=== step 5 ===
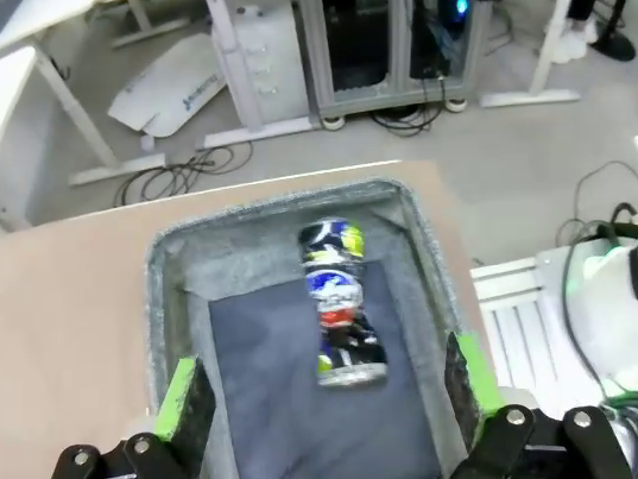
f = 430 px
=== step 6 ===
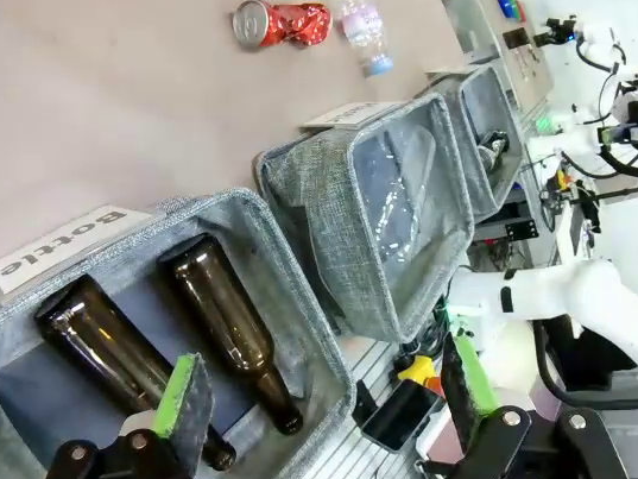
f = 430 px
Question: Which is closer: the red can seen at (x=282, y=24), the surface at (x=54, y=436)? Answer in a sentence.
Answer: Between the red can seen at (x=282, y=24) and the surface at (x=54, y=436), the one closer to the camera is the surface at (x=54, y=436).

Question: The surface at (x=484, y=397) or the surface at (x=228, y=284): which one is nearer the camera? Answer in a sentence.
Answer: Between the surface at (x=228, y=284) and the surface at (x=484, y=397), the nearer to the camera turns out to be the surface at (x=484, y=397).

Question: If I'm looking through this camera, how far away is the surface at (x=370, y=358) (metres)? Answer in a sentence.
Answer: The surface at (x=370, y=358) lies at roughly 0.8 m from the camera.

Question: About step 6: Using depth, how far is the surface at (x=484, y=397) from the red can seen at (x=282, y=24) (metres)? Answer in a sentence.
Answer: Measured in 3D, the distance from the surface at (x=484, y=397) to the red can seen at (x=282, y=24) is 0.4 m.

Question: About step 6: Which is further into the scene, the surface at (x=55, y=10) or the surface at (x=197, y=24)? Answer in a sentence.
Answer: Checking the surface at (x=55, y=10) against the surface at (x=197, y=24), the farther from the camera turns out to be the surface at (x=197, y=24).

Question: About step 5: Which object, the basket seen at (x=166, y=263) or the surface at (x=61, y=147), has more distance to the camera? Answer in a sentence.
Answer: Of the pair the basket seen at (x=166, y=263) and the surface at (x=61, y=147), the one farther out is the surface at (x=61, y=147).

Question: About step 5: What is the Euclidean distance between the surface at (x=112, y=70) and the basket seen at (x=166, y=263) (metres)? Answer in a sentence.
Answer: The segment joining the surface at (x=112, y=70) and the basket seen at (x=166, y=263) has a length of 2.0 m.

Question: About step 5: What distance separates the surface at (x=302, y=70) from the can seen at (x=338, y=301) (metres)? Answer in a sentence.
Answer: A string stretched from the surface at (x=302, y=70) to the can seen at (x=338, y=301) would measure 1.2 m.

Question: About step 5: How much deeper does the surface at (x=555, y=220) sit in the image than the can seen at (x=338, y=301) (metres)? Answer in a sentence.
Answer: The surface at (x=555, y=220) is farther from the camera than the can seen at (x=338, y=301) by 1.0 m.

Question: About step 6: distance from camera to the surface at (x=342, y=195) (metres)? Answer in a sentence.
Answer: Relative to the camera, the surface at (x=342, y=195) sits at a depth of 0.4 m.

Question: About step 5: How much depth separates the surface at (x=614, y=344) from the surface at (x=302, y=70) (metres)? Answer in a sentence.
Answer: The depth offset of the surface at (x=302, y=70) relative to the surface at (x=614, y=344) is 1.0 m.

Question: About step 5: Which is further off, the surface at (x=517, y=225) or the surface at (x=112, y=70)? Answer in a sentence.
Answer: Of the surface at (x=517, y=225) and the surface at (x=112, y=70), the more distant from the viewpoint is the surface at (x=112, y=70).

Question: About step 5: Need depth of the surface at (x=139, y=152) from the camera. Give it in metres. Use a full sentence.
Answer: The distance between the camera and the surface at (x=139, y=152) comes out to 1.6 m.

